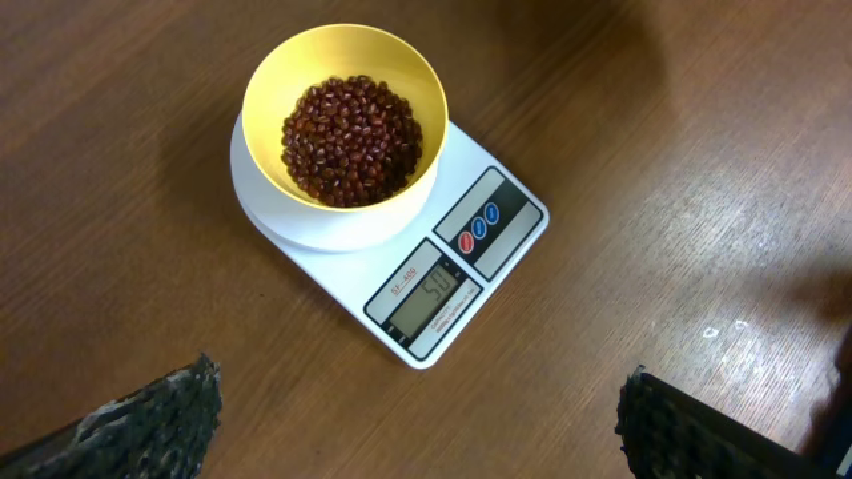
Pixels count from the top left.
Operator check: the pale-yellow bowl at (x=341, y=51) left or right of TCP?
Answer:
Left.
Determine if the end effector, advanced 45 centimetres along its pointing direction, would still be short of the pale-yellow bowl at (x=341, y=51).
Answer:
No.
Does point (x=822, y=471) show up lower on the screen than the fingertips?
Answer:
Yes.
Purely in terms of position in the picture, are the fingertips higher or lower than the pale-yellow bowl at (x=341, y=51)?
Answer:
Lower.
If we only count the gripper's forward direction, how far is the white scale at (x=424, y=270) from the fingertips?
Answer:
19.3 centimetres.
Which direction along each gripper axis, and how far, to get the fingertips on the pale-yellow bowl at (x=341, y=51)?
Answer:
Left: 5.5 centimetres, up: 5.9 centimetres and forward: 23.5 centimetres.
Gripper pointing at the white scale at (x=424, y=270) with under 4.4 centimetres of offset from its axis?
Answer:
No.
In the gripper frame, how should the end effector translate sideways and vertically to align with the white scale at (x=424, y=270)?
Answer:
Left: 0.2 centimetres and down: 8.1 centimetres.
